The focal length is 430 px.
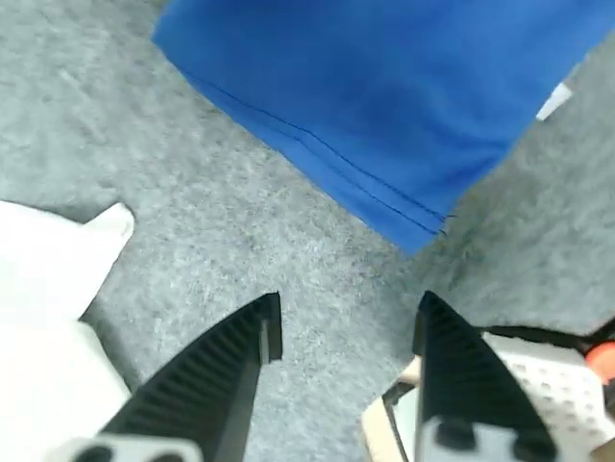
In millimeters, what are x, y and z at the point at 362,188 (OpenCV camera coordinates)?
(25, -20, 193)

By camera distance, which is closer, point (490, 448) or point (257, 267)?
point (490, 448)

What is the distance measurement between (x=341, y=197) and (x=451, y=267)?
2.50 inches

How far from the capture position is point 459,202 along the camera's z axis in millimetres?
197

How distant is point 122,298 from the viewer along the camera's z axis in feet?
0.71

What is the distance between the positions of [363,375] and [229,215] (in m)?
0.11

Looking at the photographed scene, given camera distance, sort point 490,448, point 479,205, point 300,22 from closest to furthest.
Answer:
point 490,448 < point 300,22 < point 479,205

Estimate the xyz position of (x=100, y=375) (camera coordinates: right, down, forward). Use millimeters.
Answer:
(-102, 71, 217)

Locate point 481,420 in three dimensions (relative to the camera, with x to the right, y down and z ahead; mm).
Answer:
(33, 35, 81)

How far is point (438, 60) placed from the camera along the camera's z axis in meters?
0.18

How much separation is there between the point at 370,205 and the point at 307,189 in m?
0.03

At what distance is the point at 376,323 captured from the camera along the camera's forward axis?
218 mm

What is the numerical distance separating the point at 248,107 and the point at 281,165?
2.8 centimetres

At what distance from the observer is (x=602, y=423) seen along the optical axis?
21.8cm

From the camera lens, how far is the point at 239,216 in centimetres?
20.1

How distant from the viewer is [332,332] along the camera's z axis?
0.22 m

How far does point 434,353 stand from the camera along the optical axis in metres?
0.10

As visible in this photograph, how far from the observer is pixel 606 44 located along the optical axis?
17.3 cm

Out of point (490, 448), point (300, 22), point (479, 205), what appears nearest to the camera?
point (490, 448)

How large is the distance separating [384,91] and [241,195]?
77 millimetres

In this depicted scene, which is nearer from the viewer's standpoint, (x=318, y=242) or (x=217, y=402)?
(x=217, y=402)

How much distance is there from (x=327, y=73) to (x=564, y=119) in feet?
0.33
